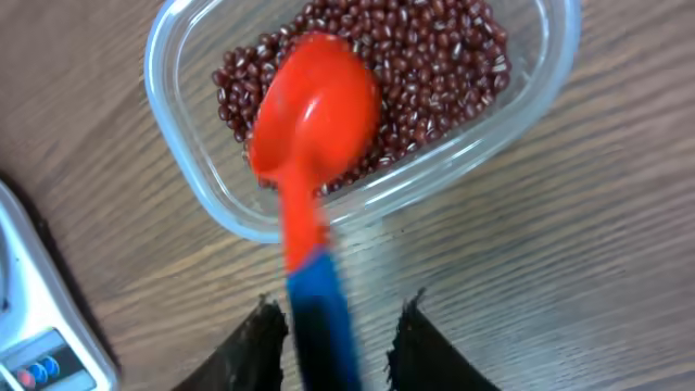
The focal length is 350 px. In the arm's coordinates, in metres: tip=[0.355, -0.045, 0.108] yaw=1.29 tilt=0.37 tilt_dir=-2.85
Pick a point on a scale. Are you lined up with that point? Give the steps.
Scale: at (54, 357)
Going straight down, the gripper lands at: (386, 230)
Gap right in the picture ≈ -0.239 m
Gap up in the picture ≈ -0.105 m
Picture right, in the arm's axes = (cos(yaw), sin(yaw)) = (cos(1.29), sin(1.29)) = (0.277, 0.961)
Picture up, in the arm's axes = (-sin(yaw), cos(yaw)) = (-0.961, 0.277)
Move = gap right * picture right + gap up * picture up = -0.239 * (0.277, 0.961) + (-0.105) * (-0.961, 0.277) = (0.035, -0.259) m
Target = tip + move = (0.355, -0.045) + (0.035, -0.259) = (0.390, -0.304) m
Distance to move = sqrt(0.035^2 + (-0.259)^2) = 0.261 m
Lined up (within 0.02 m)? 0.261 >= 0.02, so no
